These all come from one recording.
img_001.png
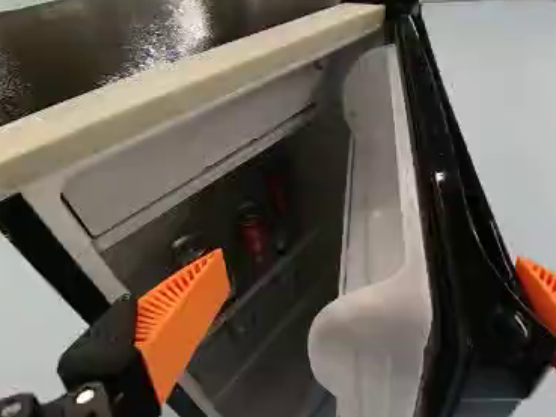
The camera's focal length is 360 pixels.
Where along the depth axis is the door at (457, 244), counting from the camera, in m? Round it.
Around 0.14 m.

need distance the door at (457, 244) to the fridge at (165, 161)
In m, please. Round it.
I get 0.34 m.

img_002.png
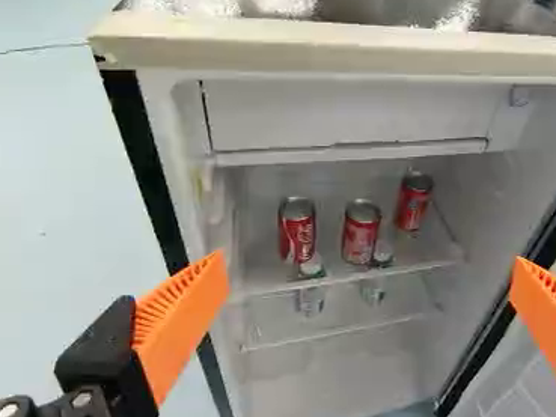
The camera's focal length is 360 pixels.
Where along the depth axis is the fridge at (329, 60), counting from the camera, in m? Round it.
0.25 m, roughly.

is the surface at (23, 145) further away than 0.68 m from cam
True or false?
True

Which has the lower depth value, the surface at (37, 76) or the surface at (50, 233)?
The surface at (50, 233) is nearer.

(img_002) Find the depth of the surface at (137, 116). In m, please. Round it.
That's 0.29 m.

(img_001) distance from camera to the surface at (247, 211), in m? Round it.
About 0.63 m.

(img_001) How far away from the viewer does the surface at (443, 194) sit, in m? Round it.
The depth is 0.17 m.

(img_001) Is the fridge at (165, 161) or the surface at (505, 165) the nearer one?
The fridge at (165, 161) is closer to the camera.

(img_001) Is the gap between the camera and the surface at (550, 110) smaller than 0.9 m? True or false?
False

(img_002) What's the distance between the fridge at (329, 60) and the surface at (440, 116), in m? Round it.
About 0.20 m.

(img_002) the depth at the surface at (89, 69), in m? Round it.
2.08 m, roughly.

